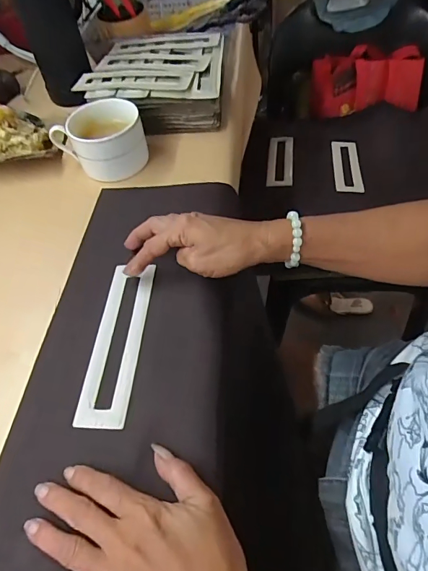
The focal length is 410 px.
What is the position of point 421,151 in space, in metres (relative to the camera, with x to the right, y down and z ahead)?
(0.431, -0.280, 0.834)

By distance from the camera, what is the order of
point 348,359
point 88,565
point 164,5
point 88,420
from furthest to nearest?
point 164,5
point 348,359
point 88,420
point 88,565

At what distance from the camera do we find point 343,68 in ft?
2.743

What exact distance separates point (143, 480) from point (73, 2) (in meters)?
0.580

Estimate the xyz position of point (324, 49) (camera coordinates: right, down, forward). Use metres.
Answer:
(0.246, -0.528, 0.880)

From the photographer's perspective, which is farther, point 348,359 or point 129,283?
point 348,359

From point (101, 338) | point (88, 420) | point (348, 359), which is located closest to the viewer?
point (88, 420)

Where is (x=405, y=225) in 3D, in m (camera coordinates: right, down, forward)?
(0.155, -0.049, 0.327)

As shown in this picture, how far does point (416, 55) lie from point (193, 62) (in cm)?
57.9

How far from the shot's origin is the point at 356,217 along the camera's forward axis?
0.342m

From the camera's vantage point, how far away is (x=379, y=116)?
2.545ft

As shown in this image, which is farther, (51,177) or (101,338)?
(51,177)

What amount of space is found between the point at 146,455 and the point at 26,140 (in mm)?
410

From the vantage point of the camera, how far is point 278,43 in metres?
0.889

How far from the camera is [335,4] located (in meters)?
0.802

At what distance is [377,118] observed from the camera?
0.775m

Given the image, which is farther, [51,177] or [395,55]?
[395,55]

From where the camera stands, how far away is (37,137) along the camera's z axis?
51.4 cm

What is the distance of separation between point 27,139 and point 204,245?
0.313 m

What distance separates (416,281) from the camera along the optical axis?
1.140ft

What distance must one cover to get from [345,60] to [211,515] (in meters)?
0.895

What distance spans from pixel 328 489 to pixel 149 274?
10.03 inches

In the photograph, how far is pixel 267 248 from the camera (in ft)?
1.109
